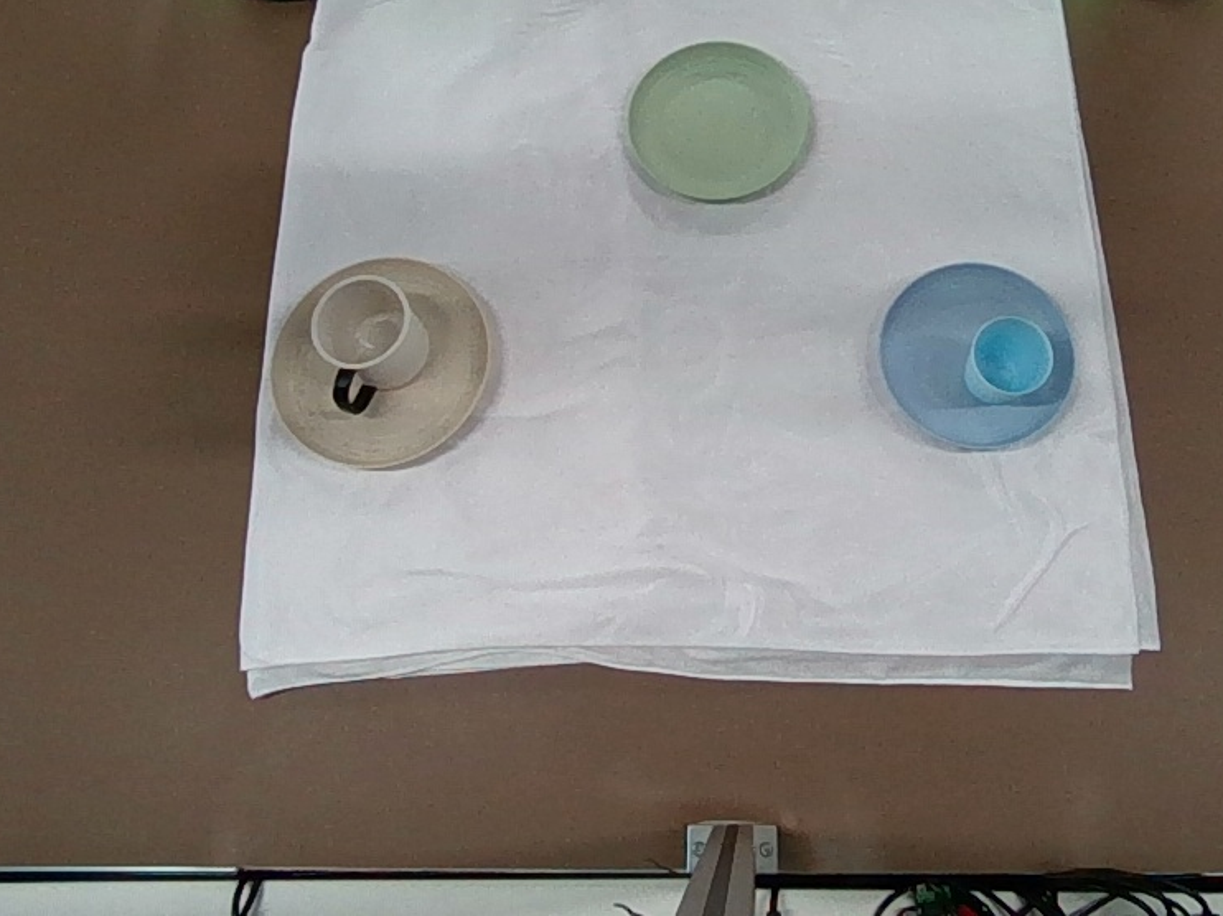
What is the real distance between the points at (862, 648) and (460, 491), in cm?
41.6
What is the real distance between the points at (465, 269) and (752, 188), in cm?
31.8
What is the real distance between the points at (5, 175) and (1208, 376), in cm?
132.3
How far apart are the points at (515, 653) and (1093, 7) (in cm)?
95.8
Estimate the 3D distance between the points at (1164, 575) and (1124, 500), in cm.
7.8
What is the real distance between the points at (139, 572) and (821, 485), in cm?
67.3
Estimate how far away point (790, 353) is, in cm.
111.8
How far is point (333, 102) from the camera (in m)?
1.233
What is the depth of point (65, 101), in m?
1.252
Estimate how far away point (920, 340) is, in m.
1.116
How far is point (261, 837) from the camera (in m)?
0.975
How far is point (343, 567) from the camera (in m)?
1.047
